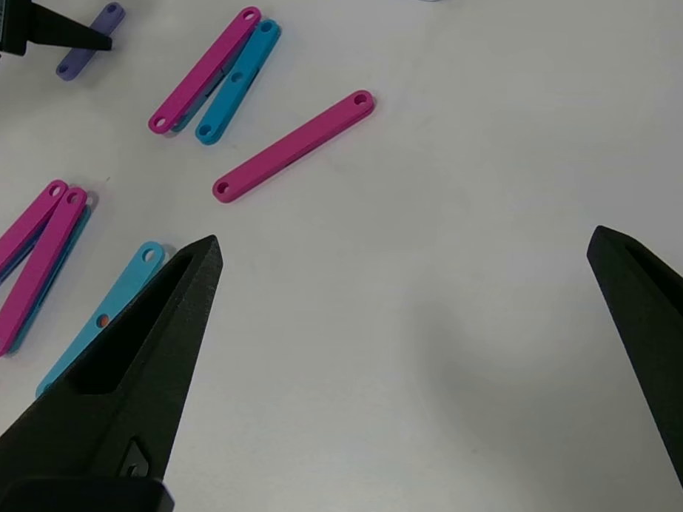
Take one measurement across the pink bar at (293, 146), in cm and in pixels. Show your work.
Real size: about 12.8 cm
Edge pixels: (215, 197), (372, 96)
Size in the image = sqrt((372 - 215)^2 + (197 - 96)^2) = 187 px
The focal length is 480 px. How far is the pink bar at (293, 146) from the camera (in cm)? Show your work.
Distance = focal length * real size / size in the image = 480 * 12.8 / 187 = 32.9 cm
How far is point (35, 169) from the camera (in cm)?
38.9
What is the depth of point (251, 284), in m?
0.304
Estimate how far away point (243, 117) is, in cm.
35.9
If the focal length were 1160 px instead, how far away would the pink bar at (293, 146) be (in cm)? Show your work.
Distance = focal length * real size / size in the image = 1160 * 12.8 / 187 = 79.4 cm
